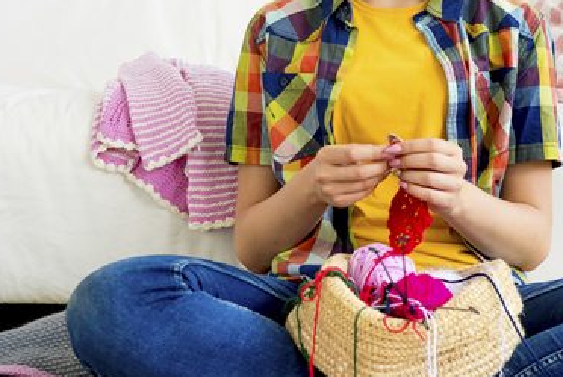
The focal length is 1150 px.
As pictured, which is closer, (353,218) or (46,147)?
(353,218)

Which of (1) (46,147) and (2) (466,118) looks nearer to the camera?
(2) (466,118)

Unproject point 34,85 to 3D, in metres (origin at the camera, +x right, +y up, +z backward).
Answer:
(-0.50, 0.21, -2.32)

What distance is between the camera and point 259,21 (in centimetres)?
153

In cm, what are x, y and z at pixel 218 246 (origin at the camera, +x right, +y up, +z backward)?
(-10, -9, -183)

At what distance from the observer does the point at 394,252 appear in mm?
1263

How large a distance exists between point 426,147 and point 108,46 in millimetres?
1234

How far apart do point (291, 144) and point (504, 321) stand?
1.31ft

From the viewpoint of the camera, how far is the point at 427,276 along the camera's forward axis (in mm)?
1223

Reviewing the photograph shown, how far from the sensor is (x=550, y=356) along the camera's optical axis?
4.18 feet

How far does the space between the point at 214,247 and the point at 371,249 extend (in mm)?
596

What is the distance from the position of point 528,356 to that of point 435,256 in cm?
19

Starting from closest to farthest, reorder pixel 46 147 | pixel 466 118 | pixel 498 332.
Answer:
pixel 498 332 < pixel 466 118 < pixel 46 147

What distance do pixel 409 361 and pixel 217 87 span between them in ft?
2.75

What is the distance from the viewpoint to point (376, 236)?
1.44 m

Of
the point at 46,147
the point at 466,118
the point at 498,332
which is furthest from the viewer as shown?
the point at 46,147

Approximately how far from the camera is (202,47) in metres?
2.34

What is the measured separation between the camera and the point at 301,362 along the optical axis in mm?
1312

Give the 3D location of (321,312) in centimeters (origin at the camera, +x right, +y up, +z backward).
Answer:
(4, -13, -124)

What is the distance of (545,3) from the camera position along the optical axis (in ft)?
7.16

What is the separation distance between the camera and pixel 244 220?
1.50m

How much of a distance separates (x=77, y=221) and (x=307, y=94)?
539mm

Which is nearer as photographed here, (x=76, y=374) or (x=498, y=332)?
(x=498, y=332)
